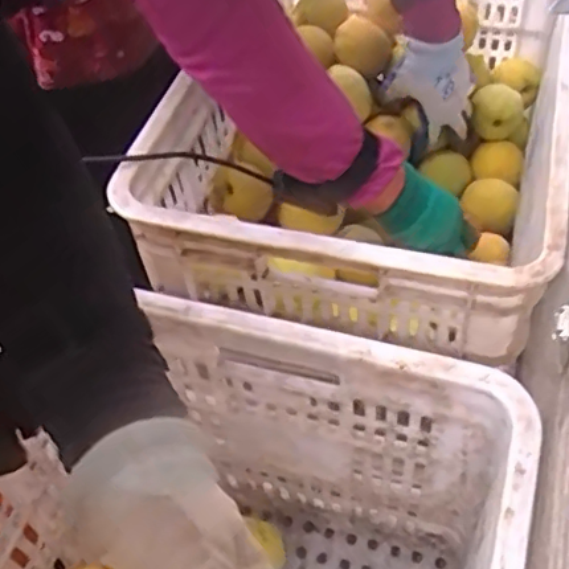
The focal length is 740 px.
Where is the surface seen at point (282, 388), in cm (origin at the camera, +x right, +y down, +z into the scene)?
(-0.1, 7.6, 55.1)

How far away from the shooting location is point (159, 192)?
664 millimetres

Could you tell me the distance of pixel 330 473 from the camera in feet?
2.087

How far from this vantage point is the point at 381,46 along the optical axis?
2.858ft

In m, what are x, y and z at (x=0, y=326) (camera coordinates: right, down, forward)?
(-0.145, 0.021, 0.394)

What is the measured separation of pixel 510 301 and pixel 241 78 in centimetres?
27.1

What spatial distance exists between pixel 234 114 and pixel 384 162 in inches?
5.50

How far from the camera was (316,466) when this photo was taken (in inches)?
24.98

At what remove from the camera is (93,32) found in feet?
2.237

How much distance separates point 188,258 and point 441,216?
25.6 centimetres

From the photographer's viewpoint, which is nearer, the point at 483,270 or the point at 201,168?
the point at 483,270

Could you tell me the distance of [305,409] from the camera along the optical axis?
0.560m

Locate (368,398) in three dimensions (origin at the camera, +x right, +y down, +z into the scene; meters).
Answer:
(0.059, 0.080, 0.520)

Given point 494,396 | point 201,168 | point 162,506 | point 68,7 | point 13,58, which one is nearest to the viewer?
point 162,506

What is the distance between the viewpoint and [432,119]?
0.838 m

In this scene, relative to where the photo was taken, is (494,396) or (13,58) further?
(494,396)

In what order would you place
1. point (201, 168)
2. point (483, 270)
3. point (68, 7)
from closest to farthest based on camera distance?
point (483, 270) → point (68, 7) → point (201, 168)

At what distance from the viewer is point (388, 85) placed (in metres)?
0.843

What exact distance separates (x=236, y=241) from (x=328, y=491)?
0.817ft

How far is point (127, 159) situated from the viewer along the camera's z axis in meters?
0.610

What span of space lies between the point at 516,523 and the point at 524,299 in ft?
0.633

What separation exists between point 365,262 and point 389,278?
36 millimetres

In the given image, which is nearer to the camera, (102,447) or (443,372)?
(102,447)
